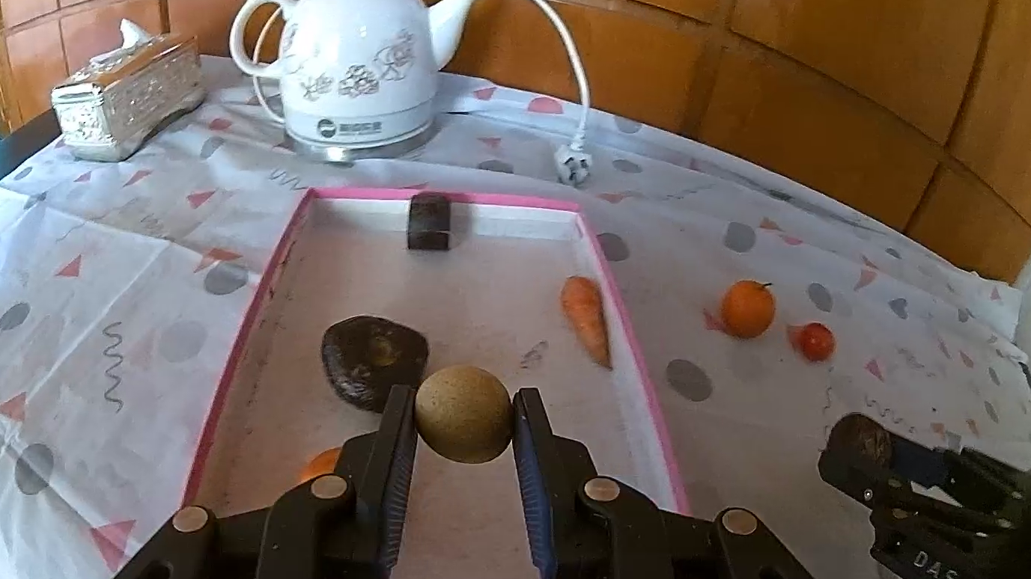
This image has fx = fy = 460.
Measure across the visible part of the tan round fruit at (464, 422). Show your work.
Actual size ≈ 2.5 cm
Edge pixels: (464, 365), (464, 464)
Size in the image = 464 - 365 = 99 px
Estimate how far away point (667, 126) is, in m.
0.456
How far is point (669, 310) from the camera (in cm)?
27.0
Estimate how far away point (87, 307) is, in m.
0.226
